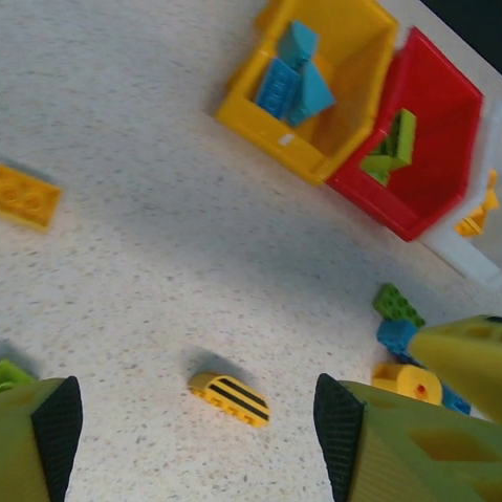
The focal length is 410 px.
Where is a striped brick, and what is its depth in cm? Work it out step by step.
Pixel: (228, 398)
Edges: (194, 375), (270, 417)
Apparent size = √((270 - 194)² + (417 - 375)²) = 87 px
Physical size ≈ 6.7 cm
Distance = focal length · physical size / apparent size = 410 · 6.7 / 87 = 31.6 cm
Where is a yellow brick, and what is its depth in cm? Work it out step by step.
Pixel: (18, 194)
Edges: (11, 218), (27, 175)
Apparent size = √((27 - 11)² + (218 - 175)²) = 46 px
Physical size ≈ 3.2 cm
Distance = focal length · physical size / apparent size = 410 · 3.2 / 46 = 28.5 cm
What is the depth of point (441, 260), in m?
0.486
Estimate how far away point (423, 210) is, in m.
0.425
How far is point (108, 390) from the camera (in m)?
0.300
